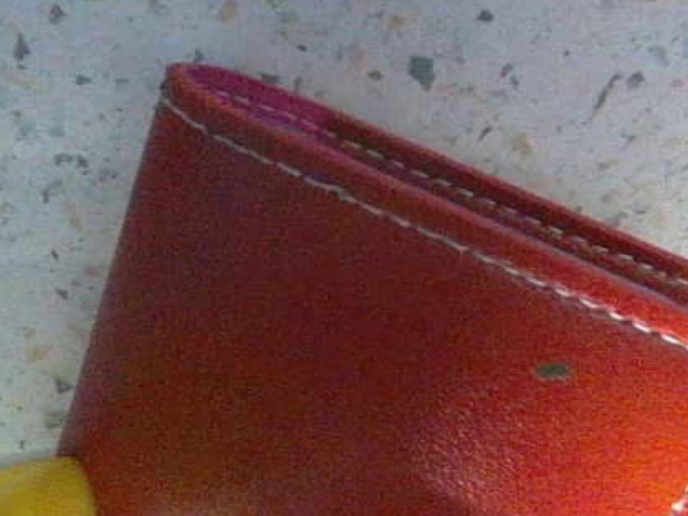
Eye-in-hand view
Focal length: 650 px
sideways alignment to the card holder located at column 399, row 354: right 2mm
